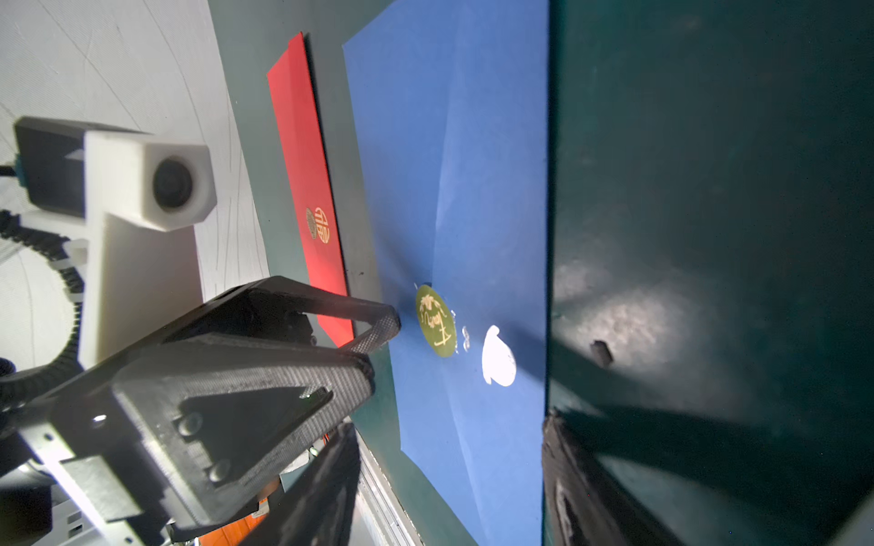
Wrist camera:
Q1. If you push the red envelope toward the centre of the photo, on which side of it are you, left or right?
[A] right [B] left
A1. [B]

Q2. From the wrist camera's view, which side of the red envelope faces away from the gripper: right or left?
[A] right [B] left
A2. [B]

